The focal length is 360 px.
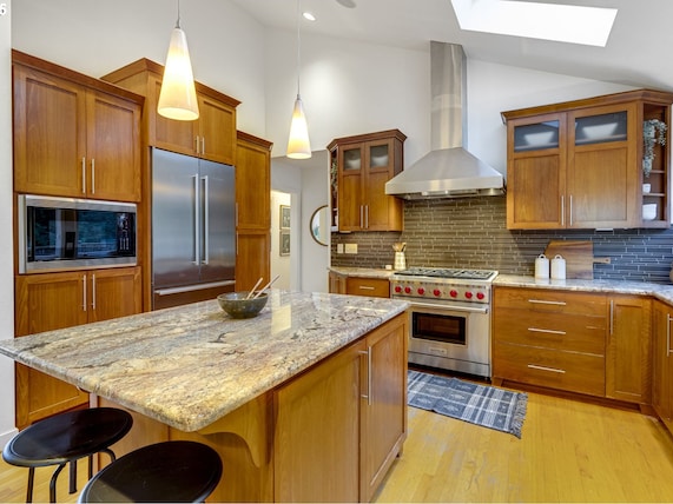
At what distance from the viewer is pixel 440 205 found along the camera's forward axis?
3842 millimetres

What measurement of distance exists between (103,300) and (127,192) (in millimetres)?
826

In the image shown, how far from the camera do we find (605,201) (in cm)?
284

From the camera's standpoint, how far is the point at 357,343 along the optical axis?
4.71 ft

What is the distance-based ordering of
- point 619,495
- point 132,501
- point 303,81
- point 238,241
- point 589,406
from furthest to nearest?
1. point 303,81
2. point 238,241
3. point 589,406
4. point 619,495
5. point 132,501

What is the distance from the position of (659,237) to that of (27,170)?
15.2 feet

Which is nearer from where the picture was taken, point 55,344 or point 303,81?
point 55,344

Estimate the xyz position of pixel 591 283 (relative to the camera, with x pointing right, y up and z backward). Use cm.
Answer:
(203, -25, -287)

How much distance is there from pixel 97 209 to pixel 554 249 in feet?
12.3

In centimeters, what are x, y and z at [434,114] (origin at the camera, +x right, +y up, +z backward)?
(99, 140, -363)

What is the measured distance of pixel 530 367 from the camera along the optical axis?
2.88 meters

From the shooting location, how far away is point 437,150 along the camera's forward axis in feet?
11.7

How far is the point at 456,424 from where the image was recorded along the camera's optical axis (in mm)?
2434

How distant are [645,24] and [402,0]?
1.60 m

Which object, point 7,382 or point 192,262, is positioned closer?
point 7,382

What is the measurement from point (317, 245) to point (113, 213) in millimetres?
3319

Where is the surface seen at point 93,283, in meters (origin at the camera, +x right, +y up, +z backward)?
(-1.72, -0.22, -2.48)

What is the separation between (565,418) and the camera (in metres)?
2.51

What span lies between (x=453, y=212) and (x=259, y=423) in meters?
3.29

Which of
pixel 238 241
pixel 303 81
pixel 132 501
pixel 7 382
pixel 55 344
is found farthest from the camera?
pixel 303 81

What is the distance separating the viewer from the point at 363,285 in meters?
3.61

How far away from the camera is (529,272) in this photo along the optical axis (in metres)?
3.42

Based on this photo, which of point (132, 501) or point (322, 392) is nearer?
point (132, 501)
